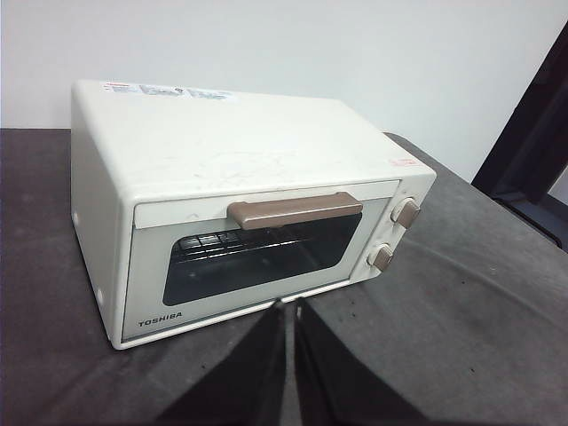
what depth is the point at x=99, y=82 at
In millimeters, please. Number only.
=> 410
How far into the scene is the point at x=296, y=81, counting from the camera (millimeters)? Number only.
=> 891
Could you estimate how far the point at x=399, y=75 is from the camera (millimeters)? Number only.
=> 1066
Depth of the point at x=322, y=249 from the viewer (millimeters)? Number only.
=> 464
please estimate depth for the point at x=489, y=341
In millimeters, please. Number only.
=> 586
